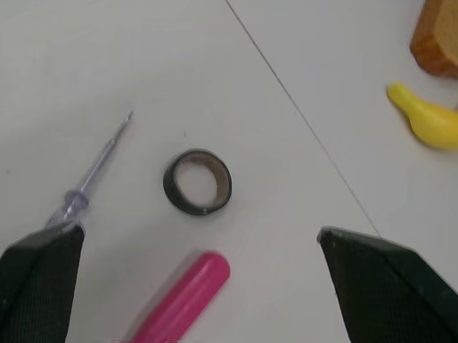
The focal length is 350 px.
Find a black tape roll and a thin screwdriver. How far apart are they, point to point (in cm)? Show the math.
Black tape roll: pixel (200, 157), depth ≈ 22.2 cm
Thin screwdriver: pixel (166, 324), depth ≈ 18.3 cm
Gap in the image plane ≈ 9.6 cm
Depth gap = 22.2 - 18.3 = 3.9 cm
Distance = sqrt(gap in the image plane^2 + depth gap^2) = sqrt(9.6^2 + 3.9^2) = 10.4 cm
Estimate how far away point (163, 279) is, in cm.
20.5
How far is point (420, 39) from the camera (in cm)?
37.0
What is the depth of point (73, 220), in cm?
18.8
